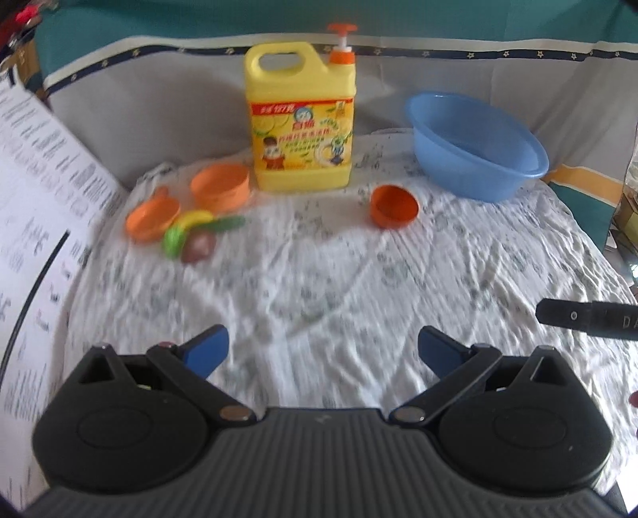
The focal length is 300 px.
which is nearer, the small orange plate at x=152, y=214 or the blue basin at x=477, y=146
small orange plate
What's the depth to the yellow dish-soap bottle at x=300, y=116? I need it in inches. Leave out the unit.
14.1
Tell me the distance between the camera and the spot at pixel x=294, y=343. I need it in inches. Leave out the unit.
10.7
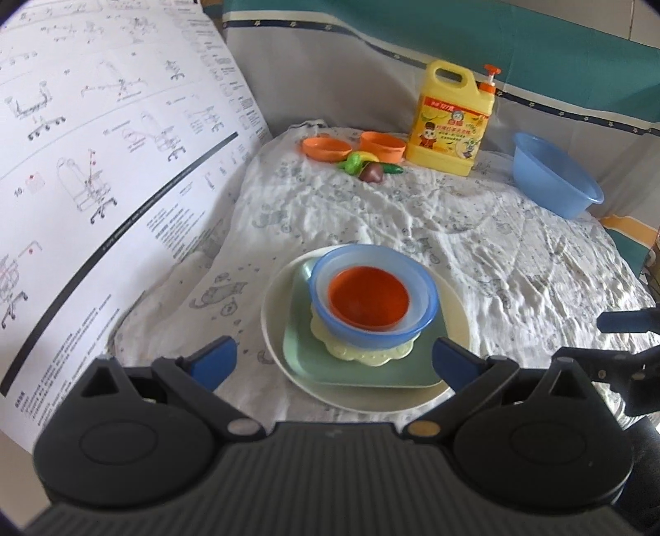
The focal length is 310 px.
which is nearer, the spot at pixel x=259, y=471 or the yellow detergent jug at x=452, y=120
spot at pixel x=259, y=471
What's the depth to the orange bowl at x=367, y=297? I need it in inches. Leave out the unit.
9.6
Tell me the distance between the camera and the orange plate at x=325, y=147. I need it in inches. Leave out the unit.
21.8
